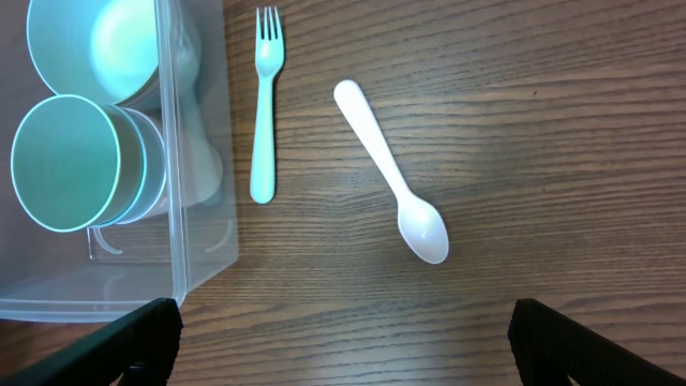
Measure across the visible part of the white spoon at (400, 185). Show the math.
Actual size ≈ 15.8 cm
Edges: (348, 80), (439, 262)
Size in the image = √((439 − 348)² + (262 − 80)²) = 203 px
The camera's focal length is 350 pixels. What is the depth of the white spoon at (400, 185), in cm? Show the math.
Depth = focal length × actual size / size in the image = 350 × 15.8 / 203 = 27.2 cm
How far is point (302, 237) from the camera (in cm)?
29.6
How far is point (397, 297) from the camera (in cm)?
28.2
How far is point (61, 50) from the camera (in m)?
0.282
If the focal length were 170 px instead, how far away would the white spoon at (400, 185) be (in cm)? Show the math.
Depth = focal length × actual size / size in the image = 170 × 15.8 / 203 = 13.2 cm
